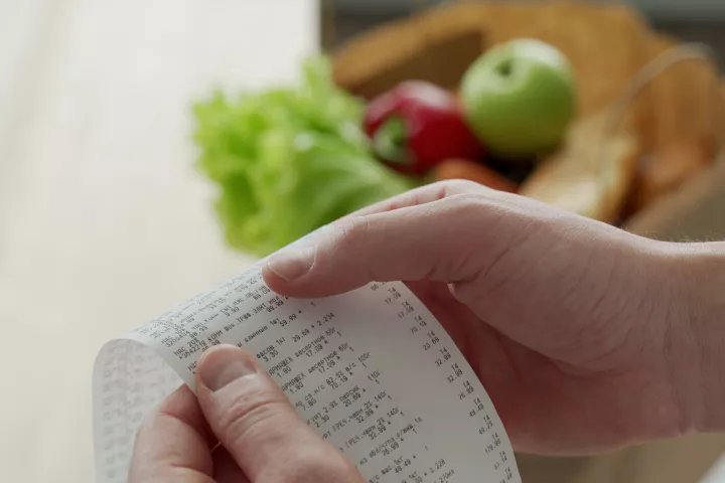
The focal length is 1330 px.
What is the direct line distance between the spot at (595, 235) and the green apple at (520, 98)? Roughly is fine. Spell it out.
three hundred twelve millimetres
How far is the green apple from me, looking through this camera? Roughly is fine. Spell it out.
eight hundred ninety-seven millimetres
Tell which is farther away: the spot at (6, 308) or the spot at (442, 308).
the spot at (6, 308)
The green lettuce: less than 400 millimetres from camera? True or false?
false
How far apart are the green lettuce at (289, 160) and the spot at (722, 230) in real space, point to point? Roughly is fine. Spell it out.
two hundred seventy-two millimetres
